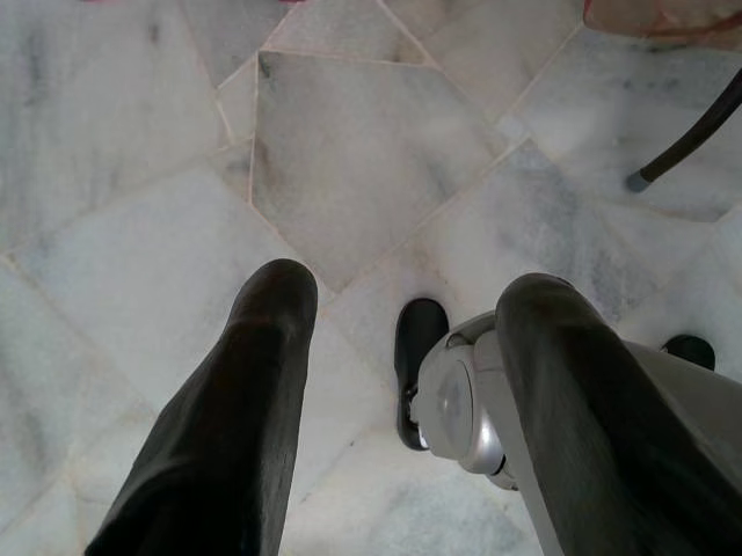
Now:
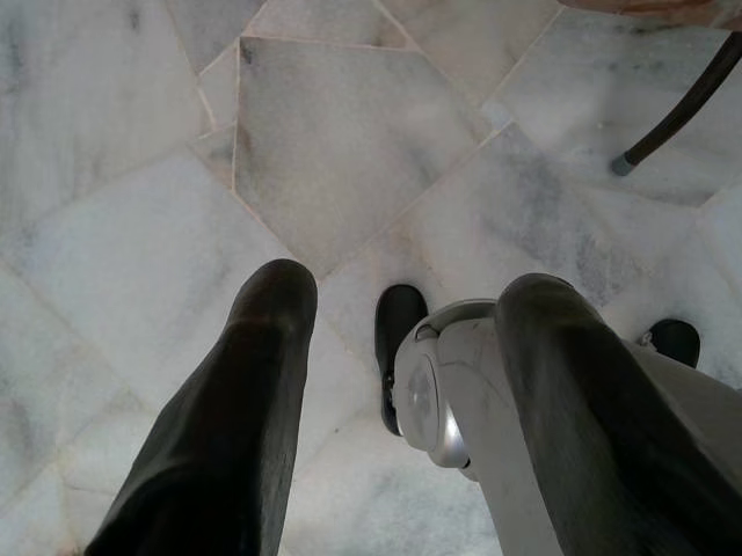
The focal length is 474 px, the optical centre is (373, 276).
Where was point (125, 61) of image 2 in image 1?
[144, 74]
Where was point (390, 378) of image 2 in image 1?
[409, 391]
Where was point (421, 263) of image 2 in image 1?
[437, 277]
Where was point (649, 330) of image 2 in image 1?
[665, 346]
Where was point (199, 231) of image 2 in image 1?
[216, 243]
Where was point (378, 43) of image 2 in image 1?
[396, 59]
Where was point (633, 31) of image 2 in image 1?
[647, 50]
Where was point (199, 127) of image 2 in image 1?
[217, 140]
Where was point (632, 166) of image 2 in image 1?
[648, 183]
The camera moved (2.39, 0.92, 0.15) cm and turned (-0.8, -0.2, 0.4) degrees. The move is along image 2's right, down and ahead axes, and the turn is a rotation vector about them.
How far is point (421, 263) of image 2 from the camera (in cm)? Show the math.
In image 1: (437, 277)
Lens distortion: small
Corrected for the turn = (437, 277) rotated by (0.8, 0.2, -0.4) degrees = (439, 270)
Shift in x = 439 - 421 = 18 px
Pixels from centre = 439 - 373 = 66 px
Depth = (focal length * move right - pixels from centre * move ahead) / shift = (474 * 2.39 - 66 * 0.15) / 18 = (1132.86 - 9.9) / 18 = 1122.96 / 18 = 62.4 cm
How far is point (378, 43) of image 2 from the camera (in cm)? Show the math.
In image 1: (396, 59)
Lens distortion: small
Corrected for the turn = (396, 59) rotated by (0.8, 0.2, -0.4) degrees = (396, 51)
Shift in x = 396 - 378 = 18 px
Pixels from centre = 396 - 373 = 23 px
Depth = (focal length * move right - pixels from centre * move ahead) / shift = (474 * 2.39 - 23 * 0.15) / 18 = (1132.86 - 3.45) / 18 = 1129.41 / 18 = 62.7 cm
